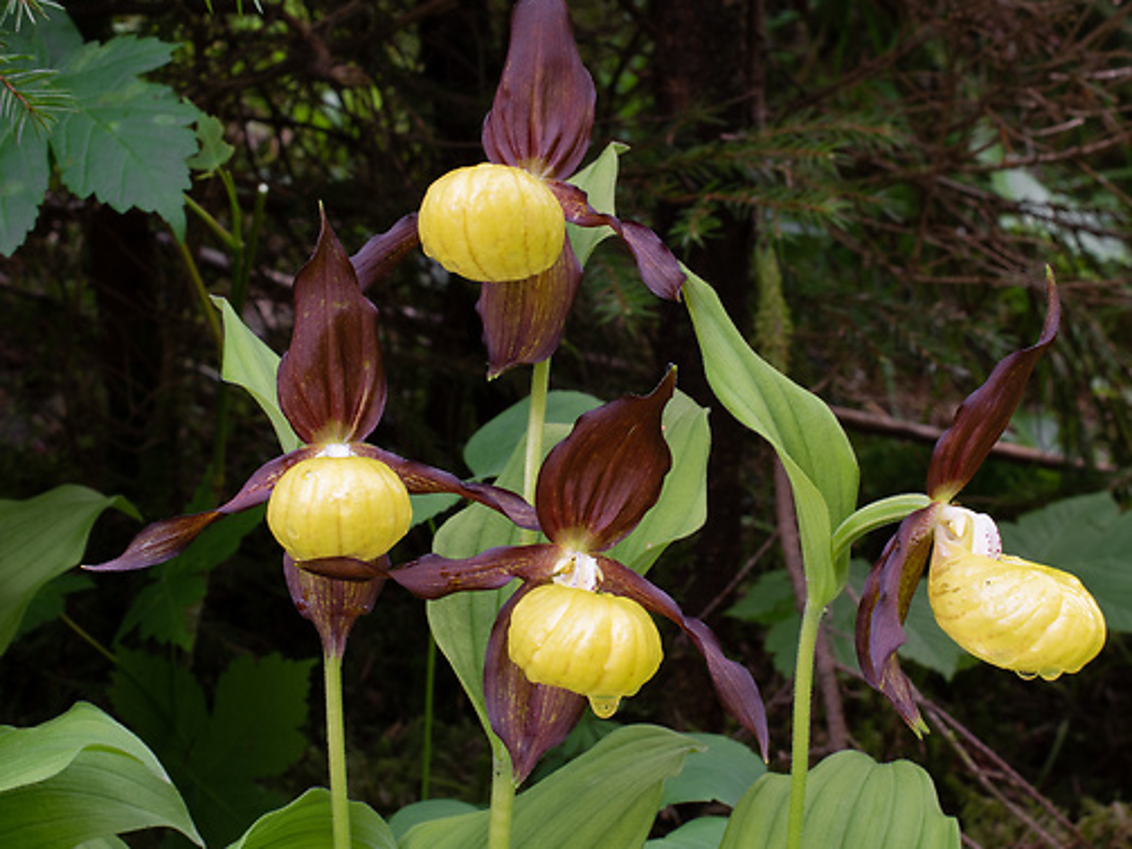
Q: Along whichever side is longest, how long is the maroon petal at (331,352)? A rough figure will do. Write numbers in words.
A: Forty-five millimetres.
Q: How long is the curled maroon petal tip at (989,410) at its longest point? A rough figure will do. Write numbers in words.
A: Forty-seven millimetres.
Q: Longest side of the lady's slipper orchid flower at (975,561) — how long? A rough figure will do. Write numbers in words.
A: Ninety millimetres.
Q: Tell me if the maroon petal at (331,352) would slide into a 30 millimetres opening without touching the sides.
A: Yes.
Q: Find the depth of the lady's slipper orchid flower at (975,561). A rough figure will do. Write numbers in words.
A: Two hundred ninety-six millimetres.
